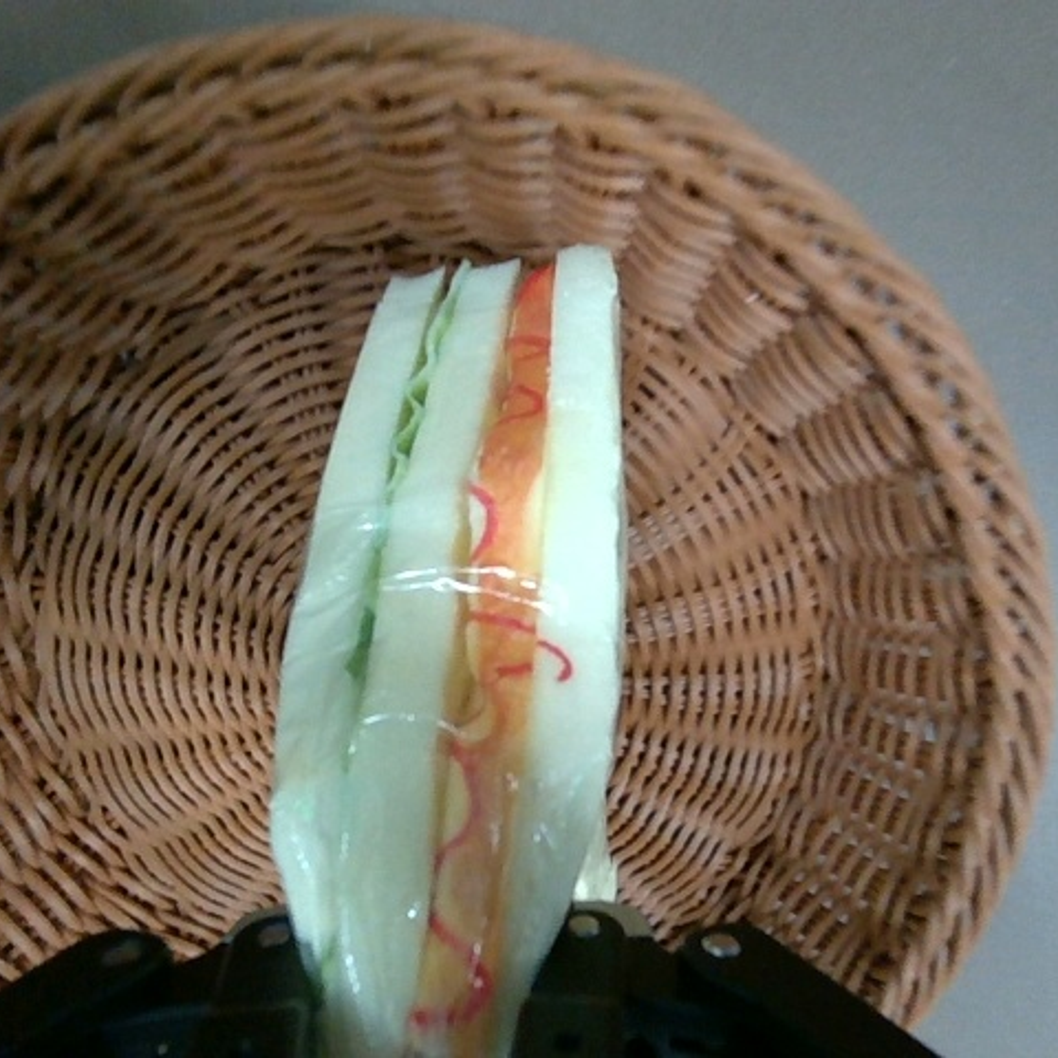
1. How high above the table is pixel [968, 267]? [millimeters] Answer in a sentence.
Its height is 0 millimeters.
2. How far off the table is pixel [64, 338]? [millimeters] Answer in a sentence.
Its height is 27 millimeters.
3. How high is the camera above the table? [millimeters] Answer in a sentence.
The camera is at 232 millimeters.
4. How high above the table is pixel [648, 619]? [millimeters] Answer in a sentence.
Its height is 20 millimeters.
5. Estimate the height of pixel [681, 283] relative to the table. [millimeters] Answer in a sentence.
It's 32 millimeters up.
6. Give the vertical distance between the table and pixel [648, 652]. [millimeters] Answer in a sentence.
It's 20 millimeters up.
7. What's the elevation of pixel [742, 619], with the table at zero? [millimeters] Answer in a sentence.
It's 19 millimeters up.
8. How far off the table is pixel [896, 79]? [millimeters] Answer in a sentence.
Its height is 0 millimeters.
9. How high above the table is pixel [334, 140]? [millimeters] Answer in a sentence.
It's 45 millimeters up.
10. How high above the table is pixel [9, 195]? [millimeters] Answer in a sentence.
It's 58 millimeters up.
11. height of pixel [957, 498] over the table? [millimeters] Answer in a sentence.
Its height is 61 millimeters.
